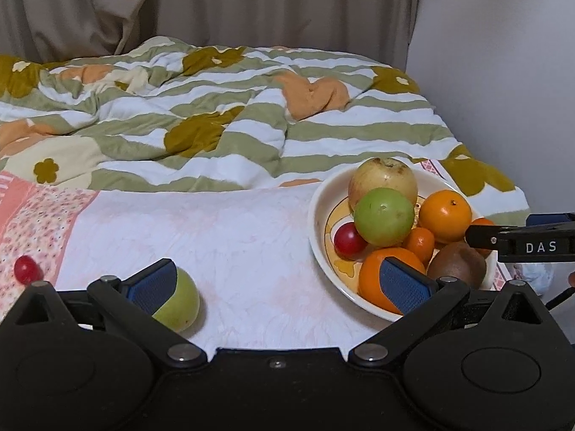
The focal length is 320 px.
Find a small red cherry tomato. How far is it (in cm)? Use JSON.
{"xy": [349, 242], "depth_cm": 28.3}
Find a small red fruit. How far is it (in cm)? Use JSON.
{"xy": [26, 271], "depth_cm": 23.4}
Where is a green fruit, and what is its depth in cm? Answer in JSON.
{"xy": [382, 215], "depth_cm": 24.6}
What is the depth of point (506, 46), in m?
0.669
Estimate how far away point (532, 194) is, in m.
0.659
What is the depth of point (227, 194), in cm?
37.7
